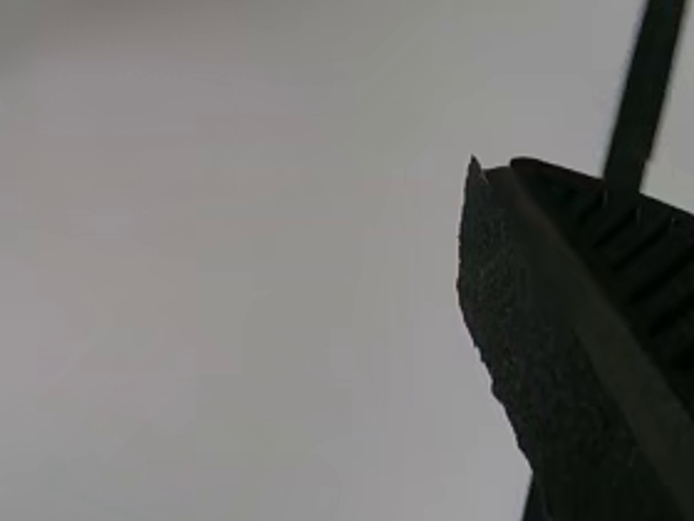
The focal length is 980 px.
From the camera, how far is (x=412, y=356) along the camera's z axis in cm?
39.3

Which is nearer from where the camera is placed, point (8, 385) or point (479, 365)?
point (8, 385)

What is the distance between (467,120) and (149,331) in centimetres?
15.5

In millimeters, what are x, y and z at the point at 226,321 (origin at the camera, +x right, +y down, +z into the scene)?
(-47, 23, 379)

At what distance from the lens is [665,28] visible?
43.1 cm

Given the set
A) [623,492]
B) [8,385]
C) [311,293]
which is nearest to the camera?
[623,492]

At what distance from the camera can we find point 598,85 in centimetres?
42.2

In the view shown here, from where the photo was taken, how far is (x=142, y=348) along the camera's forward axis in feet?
1.219

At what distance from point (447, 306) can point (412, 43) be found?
10.8cm

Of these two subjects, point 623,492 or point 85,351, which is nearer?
point 623,492

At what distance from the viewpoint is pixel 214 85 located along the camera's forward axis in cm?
38.8

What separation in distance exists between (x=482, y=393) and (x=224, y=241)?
0.115 m

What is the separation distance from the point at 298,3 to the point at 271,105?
46mm

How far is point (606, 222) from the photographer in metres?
0.104

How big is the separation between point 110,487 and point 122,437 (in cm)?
1.8

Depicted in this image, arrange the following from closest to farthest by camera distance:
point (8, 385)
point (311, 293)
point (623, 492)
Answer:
1. point (623, 492)
2. point (8, 385)
3. point (311, 293)

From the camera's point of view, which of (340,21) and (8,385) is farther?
(340,21)

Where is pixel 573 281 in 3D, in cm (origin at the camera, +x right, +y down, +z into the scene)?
(2.0, 0.2, 9.4)

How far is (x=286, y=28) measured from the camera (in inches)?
15.62

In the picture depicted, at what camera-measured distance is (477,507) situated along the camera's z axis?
0.392 metres

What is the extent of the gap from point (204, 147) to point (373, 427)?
0.126 metres

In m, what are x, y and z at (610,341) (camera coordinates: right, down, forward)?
(0.022, 0.006, 0.088)

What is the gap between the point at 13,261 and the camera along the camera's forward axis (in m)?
0.364
